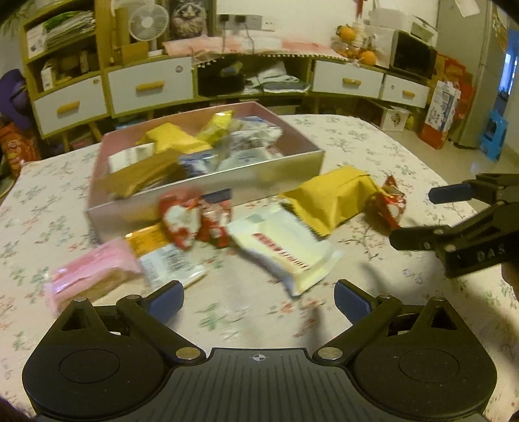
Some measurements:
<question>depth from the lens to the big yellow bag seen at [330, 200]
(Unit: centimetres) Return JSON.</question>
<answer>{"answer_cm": 20.6}</answer>
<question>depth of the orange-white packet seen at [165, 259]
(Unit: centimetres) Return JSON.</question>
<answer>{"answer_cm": 18.7}</answer>
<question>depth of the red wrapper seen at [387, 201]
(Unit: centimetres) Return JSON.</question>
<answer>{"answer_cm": 22.2}</answer>
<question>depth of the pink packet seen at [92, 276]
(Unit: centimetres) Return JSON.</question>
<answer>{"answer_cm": 15.5}</answer>
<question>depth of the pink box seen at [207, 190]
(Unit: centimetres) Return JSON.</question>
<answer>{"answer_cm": 22.2}</answer>
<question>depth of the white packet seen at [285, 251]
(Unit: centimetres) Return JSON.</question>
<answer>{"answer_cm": 19.3}</answer>
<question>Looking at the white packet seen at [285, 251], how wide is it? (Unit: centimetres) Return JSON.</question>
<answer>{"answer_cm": 5.1}</answer>
